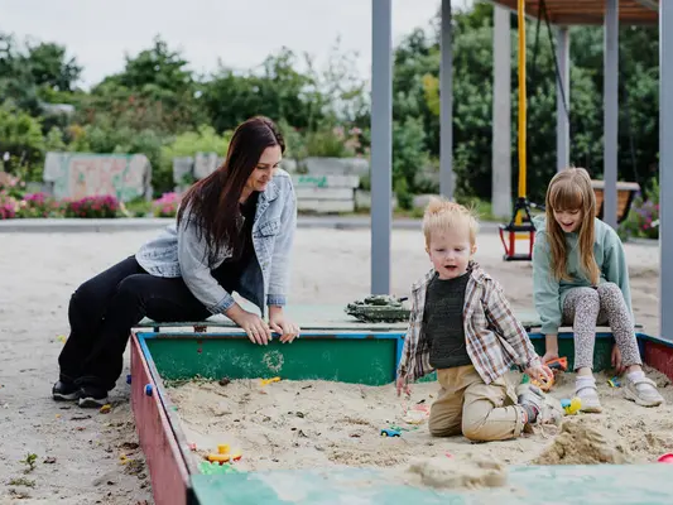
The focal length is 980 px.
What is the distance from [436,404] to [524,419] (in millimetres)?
273

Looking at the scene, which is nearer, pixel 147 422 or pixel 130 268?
pixel 147 422

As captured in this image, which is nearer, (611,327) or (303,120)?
(611,327)

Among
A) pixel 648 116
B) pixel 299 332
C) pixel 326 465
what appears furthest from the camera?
pixel 648 116

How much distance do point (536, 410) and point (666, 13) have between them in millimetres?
2130

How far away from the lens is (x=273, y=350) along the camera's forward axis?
3652 mm

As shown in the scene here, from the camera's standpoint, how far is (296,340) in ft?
12.0

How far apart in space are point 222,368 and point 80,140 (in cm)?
1573

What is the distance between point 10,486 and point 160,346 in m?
1.02

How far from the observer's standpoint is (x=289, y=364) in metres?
3.66

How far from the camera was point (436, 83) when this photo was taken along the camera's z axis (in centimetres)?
1941

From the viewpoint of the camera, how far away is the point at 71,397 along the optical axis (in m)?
3.71

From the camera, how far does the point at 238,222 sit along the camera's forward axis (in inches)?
140

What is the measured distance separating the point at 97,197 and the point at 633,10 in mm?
9123

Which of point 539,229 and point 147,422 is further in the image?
point 539,229

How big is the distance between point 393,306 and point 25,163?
581 inches

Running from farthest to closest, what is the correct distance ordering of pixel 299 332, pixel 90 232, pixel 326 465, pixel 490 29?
pixel 490 29 > pixel 90 232 > pixel 299 332 > pixel 326 465

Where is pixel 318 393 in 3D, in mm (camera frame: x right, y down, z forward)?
(-63, 499, 3485)

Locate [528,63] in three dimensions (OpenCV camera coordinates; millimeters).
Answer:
(3764, -3702, 19239)

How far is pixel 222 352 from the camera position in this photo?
363 centimetres

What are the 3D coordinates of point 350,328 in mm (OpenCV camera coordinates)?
(55, 300, 3859)

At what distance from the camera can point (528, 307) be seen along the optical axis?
6.07 m

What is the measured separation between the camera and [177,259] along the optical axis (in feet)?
12.3
